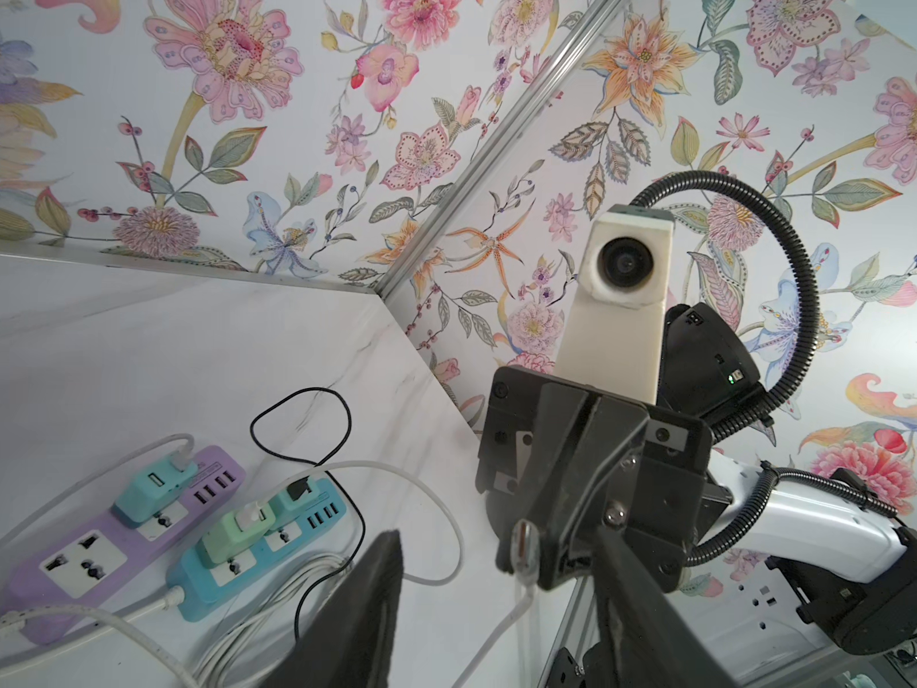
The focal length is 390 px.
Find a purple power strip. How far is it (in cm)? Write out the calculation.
Location: (124, 550)
Edges: (103, 513), (140, 571)
Span in the image = √((140 - 103)² + (571 - 513)²) = 69 px
Actual span ≈ 5.2 cm
Depth = focal length × actual span / span in the image = 390 × 5.2 / 69 = 29.4 cm
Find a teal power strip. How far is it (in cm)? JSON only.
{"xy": [208, 586], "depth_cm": 31.6}
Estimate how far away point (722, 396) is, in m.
0.21
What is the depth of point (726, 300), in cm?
68.5
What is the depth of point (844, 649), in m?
0.30
